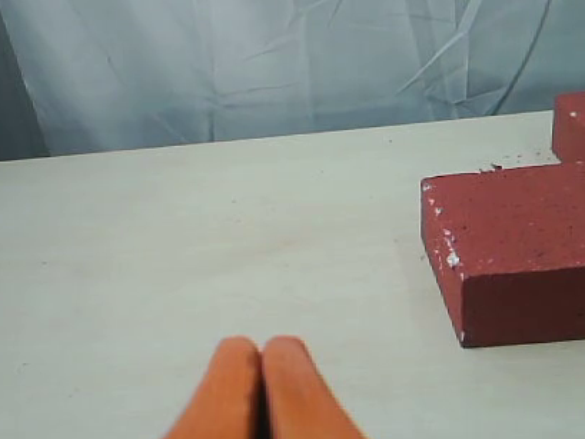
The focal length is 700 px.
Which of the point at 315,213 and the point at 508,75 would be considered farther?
the point at 508,75

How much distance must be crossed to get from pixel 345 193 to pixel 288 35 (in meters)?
0.20

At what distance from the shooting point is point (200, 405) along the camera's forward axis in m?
0.09

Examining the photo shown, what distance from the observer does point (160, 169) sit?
656mm

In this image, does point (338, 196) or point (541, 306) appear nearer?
point (541, 306)

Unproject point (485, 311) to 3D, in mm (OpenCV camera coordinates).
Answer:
(105, 50, 393)

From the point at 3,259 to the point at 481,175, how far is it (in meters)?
0.36

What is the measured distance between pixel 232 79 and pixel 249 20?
0.207 ft

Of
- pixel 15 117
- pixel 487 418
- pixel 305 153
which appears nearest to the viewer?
pixel 487 418

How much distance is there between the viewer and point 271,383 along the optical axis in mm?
98

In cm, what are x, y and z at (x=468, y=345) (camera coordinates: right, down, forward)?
(9.9, 7.1, 40.6)

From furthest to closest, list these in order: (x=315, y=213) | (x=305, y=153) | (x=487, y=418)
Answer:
(x=305, y=153) > (x=315, y=213) > (x=487, y=418)

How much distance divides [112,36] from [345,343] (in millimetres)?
437

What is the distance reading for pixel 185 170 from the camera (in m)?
0.65

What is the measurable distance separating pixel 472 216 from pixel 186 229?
227 mm

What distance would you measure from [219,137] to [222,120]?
0.069ft

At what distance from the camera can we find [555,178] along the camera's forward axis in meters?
0.46

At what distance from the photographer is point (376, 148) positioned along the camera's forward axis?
0.65 meters

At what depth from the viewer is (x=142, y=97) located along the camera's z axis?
2.399ft

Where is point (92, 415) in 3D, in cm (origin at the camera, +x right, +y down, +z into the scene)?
(-11.1, 10.8, 38.7)

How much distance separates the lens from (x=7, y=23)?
27.64 inches

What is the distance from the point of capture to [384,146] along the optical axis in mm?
651

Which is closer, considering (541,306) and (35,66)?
(541,306)
